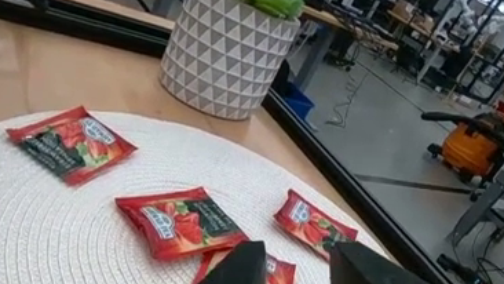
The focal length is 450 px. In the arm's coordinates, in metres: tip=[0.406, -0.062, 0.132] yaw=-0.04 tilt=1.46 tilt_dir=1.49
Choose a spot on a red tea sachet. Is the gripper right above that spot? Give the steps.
Red tea sachet: at (69, 142)
Where the gripper would land: below the picture
Offset right in the picture: about -0.114 m
Offset up in the picture: about 0.214 m
Picture right, in the arm's axes = (cos(yaw), sin(yaw)) = (cos(-0.04), sin(-0.04)) = (0.999, -0.040)
Picture up, in the arm's axes = (-sin(yaw), cos(yaw)) = (0.040, 0.999)
Move = offset right * picture right + offset up * picture up = -0.114 * (0.999, -0.040) + 0.214 * (0.040, 0.999) = (-0.105, 0.218) m
Goal = tip + move = (0.406, -0.062) + (-0.105, 0.218) = (0.301, 0.156) m
Distance to move = sqrt((-0.105)^2 + 0.218^2) = 0.242 m
Lined up (within 0.02 m)? 0.242 >= 0.02, so no
